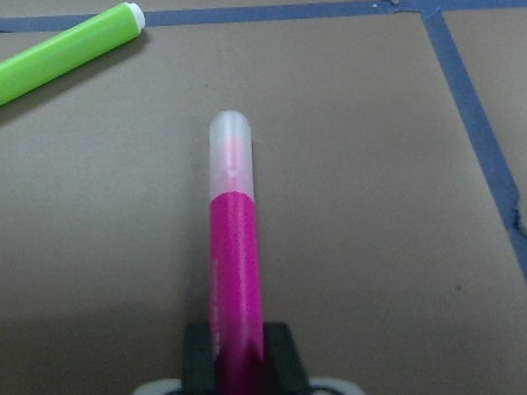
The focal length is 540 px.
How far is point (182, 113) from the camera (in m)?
0.221
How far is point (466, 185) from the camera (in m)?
0.196
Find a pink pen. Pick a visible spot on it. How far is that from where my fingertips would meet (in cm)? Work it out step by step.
Where the fingertips would meet: at (236, 359), depth ≈ 16.0 cm
Pink pen: at (234, 257), depth ≈ 17.1 cm
Forward = object depth - fingertip depth = 17.1 - 16.0 = 1.1 cm
Right of the fingertips ≈ 0.0 cm
Down from the fingertips ≈ -2.8 cm
Straight-line distance = sqrt(forward^2 + right^2 + down^2) = sqrt(1.1^2 + 0.0^2 + (-2.8)^2) = 3.0 cm
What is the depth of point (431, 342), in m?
0.165
